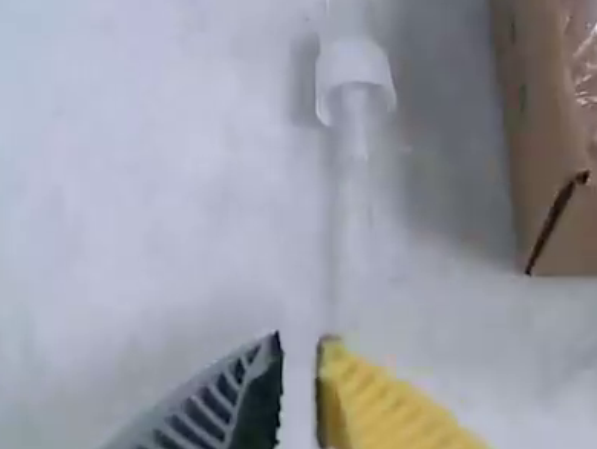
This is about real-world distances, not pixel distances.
1. what is distance between point [83, 230] and point [403, 137]
89 mm
2. I need the actual distance from point [265, 187] to point [155, 311], not the on-screen one.
42 mm
3. Along the viewing direction, how far away is point [83, 230]?
183 mm
